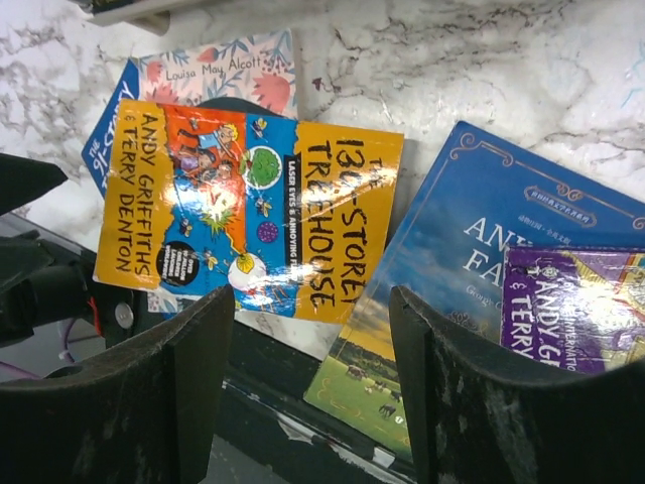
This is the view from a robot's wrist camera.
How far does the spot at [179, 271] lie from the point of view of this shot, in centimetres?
27.1 cm.
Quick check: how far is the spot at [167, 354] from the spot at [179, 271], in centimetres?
Just about 19.4 cm.
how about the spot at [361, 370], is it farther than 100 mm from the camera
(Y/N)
Y.
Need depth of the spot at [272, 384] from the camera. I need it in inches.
The camera is 13.7 in from the spot at [272, 384].
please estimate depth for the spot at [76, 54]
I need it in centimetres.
The depth is 42.1 cm.
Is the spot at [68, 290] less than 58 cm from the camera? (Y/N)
Y.
